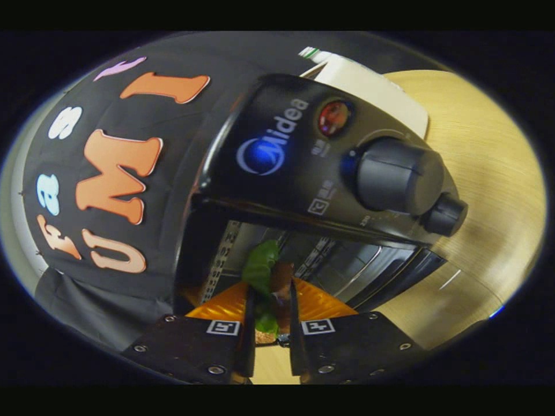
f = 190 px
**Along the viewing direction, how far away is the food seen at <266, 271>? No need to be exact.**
13 cm.

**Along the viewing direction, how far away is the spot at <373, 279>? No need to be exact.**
16 cm.

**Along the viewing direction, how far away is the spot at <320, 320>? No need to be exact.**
7 cm.

